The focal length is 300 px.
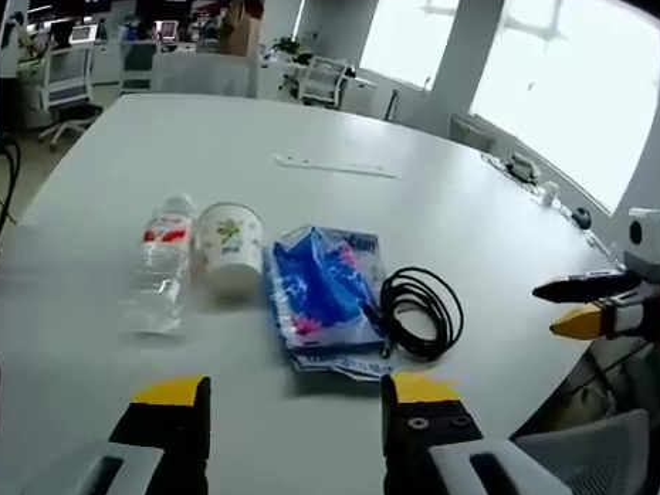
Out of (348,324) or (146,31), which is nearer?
(348,324)

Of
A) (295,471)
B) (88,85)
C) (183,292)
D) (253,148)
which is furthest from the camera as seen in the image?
(88,85)

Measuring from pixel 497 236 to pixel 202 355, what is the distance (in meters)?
0.66

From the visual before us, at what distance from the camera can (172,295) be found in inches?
10.22

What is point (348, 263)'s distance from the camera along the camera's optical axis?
345 mm

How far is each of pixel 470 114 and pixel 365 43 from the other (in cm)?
236.2

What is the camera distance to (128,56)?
179.6 cm

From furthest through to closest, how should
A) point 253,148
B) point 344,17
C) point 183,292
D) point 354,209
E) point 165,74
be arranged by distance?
point 344,17 → point 165,74 → point 253,148 → point 354,209 → point 183,292

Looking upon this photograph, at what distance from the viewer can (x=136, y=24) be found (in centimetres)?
201.8

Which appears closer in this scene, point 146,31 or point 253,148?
point 253,148

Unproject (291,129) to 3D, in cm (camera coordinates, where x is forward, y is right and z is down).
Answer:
(77.4, -10.0, -32.3)

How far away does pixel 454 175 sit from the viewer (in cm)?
90.9

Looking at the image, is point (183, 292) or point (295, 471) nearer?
point (295, 471)

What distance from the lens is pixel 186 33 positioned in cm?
237.1

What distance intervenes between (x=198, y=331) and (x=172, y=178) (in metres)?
0.30

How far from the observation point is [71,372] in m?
0.16

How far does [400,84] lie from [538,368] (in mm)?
3822

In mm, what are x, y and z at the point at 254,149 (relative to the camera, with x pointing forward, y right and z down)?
(598, -156, -209)

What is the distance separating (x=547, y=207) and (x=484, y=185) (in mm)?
527

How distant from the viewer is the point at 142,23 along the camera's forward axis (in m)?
2.05

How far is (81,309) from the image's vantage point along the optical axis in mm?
208

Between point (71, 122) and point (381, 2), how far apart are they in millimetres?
4484

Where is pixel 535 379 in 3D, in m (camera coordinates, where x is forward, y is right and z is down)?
(0.310, 0.288, 0.177)
